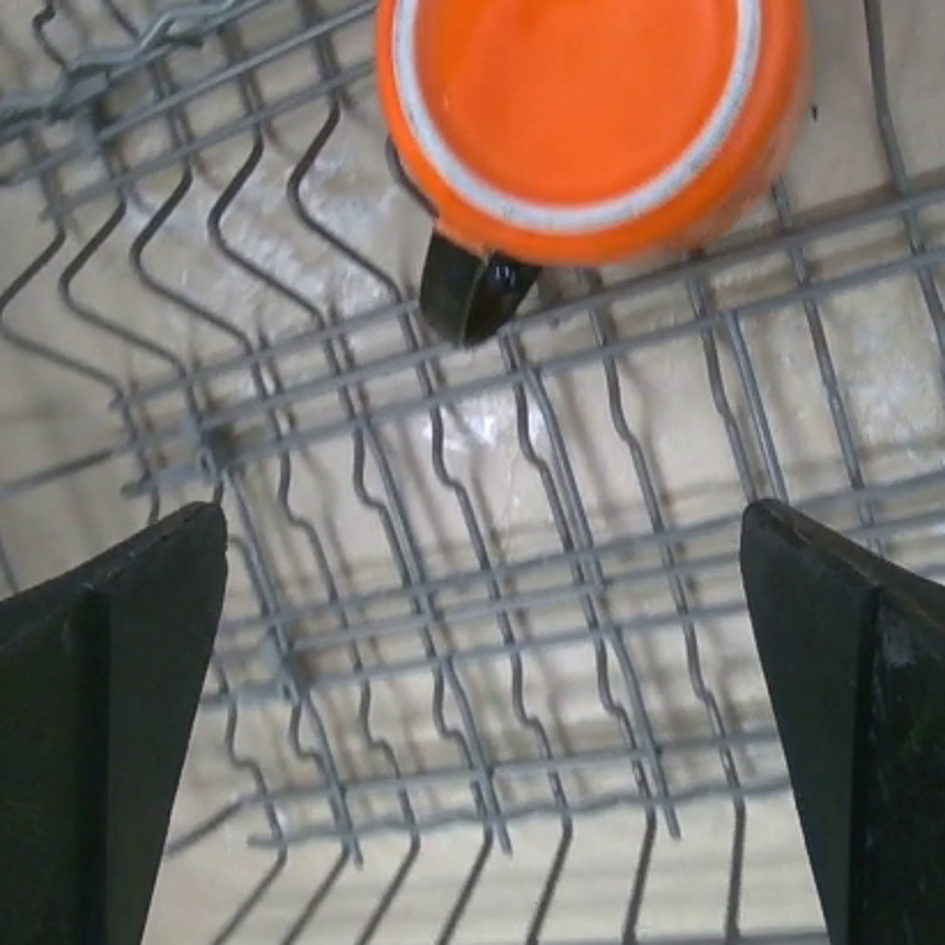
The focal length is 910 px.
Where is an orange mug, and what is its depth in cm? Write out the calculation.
Location: (594, 67)
Opposite edges: (387, 118), (804, 37)
Apparent size = √((804 - 387)² + (118 - 37)²) = 425 px
Real size ≈ 8.0 cm
Distance = focal length × real size / apparent size = 910 × 8.0 / 425 = 17.1 cm
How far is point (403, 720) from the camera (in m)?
0.321
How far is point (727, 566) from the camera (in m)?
0.271
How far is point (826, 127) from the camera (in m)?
0.237
